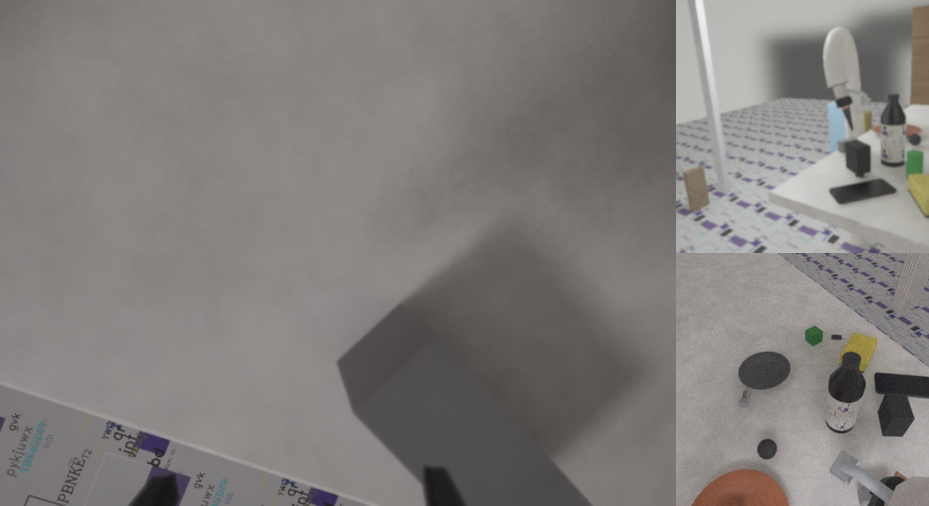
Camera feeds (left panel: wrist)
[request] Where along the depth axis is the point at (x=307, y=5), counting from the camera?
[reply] 0.13 metres
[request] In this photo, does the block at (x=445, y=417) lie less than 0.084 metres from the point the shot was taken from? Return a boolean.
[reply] False
